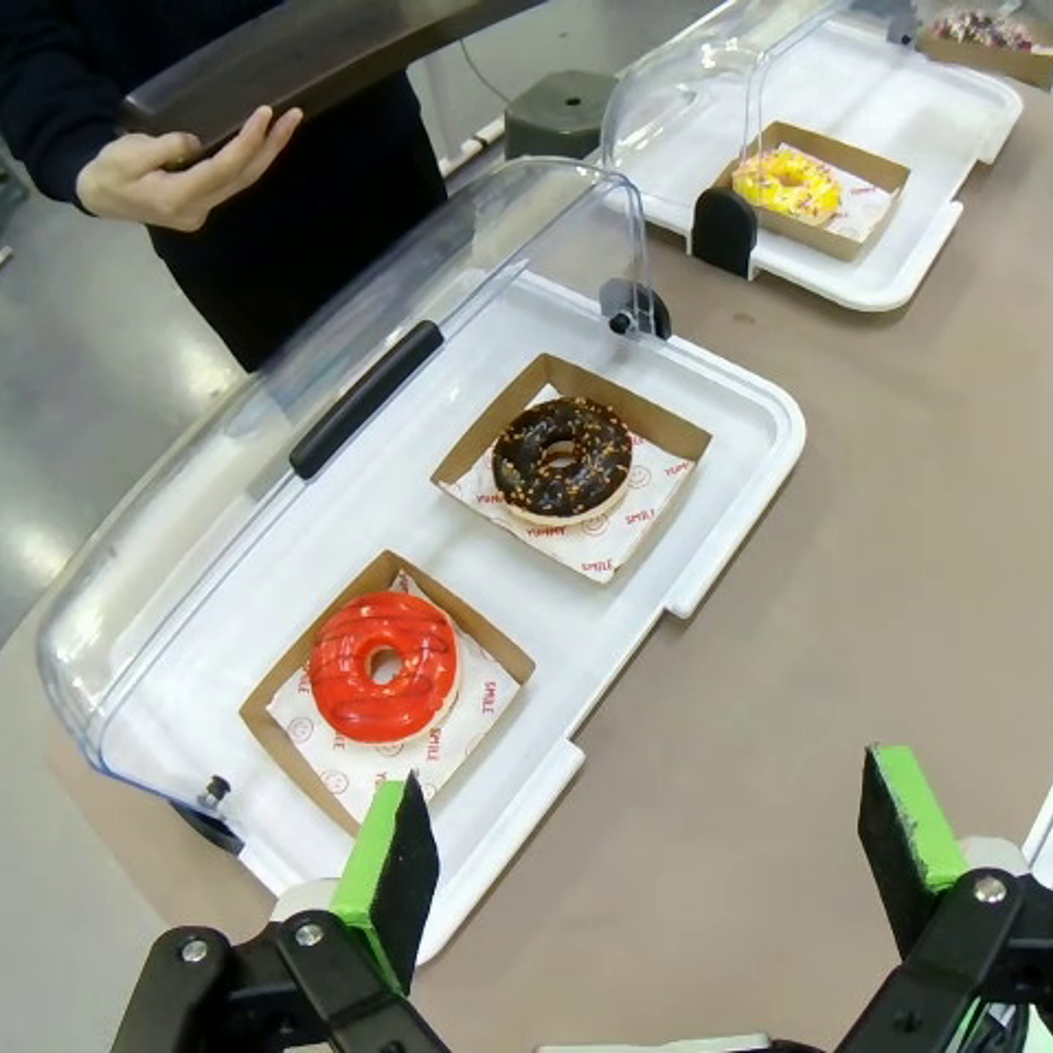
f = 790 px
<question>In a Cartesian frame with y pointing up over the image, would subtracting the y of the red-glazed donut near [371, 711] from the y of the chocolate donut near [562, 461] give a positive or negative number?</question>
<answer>positive</answer>
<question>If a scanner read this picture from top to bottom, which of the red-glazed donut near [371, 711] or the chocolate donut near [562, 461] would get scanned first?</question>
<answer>the chocolate donut</answer>
